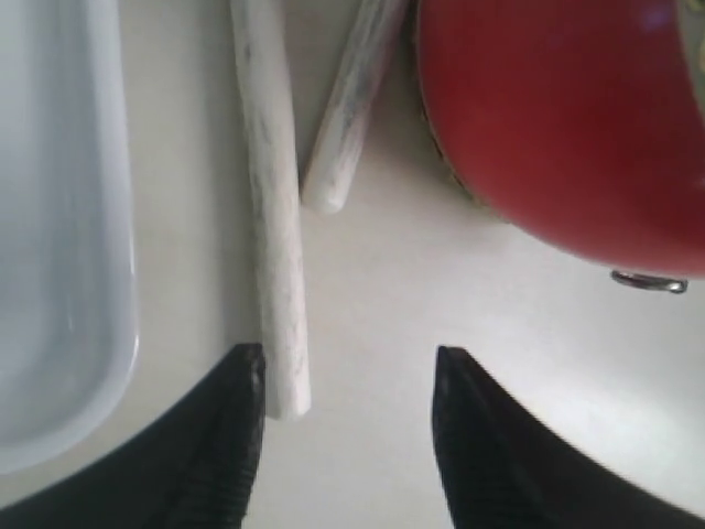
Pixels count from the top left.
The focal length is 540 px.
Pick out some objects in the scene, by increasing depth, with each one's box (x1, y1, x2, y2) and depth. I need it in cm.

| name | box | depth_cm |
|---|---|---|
| red round container | [417, 0, 705, 278] | 11.6 |
| white plastic tray | [0, 0, 137, 473] | 14.0 |
| white stick | [231, 0, 311, 419] | 15.1 |
| white stick | [303, 0, 409, 214] | 16.1 |

